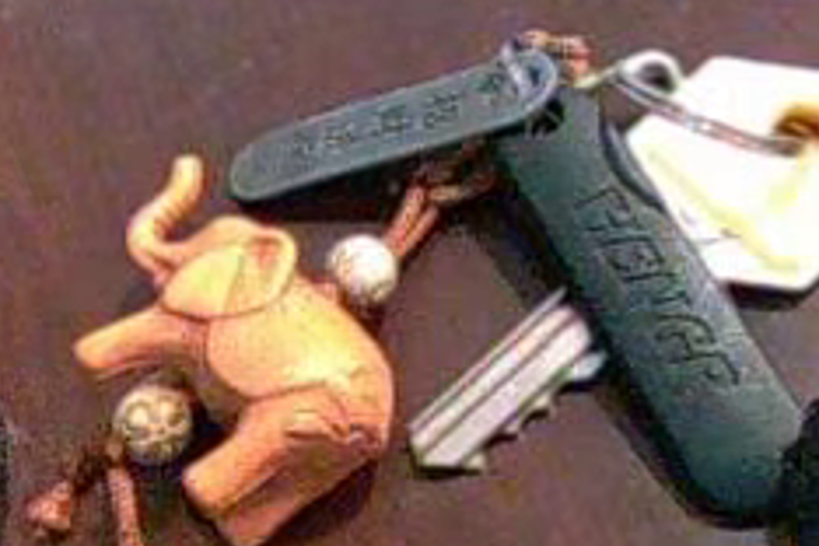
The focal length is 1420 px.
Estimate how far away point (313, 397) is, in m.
0.11
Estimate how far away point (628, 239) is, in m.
0.12
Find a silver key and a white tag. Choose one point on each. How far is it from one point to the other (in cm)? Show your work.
Silver key: at (547, 355), depth ≈ 12.3 cm
White tag: at (771, 222), depth ≈ 12.3 cm
Difference across the image ≈ 2.3 cm
Depth difference = 12.3 − 12.3 = 0.0 cm
Distance = √(difference across the image² + depth difference²) = √(2.3² + 0.0²) = 2.3 cm
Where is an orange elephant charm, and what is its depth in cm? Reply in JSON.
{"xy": [299, 383], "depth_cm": 11.2}
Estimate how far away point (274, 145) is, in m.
0.14
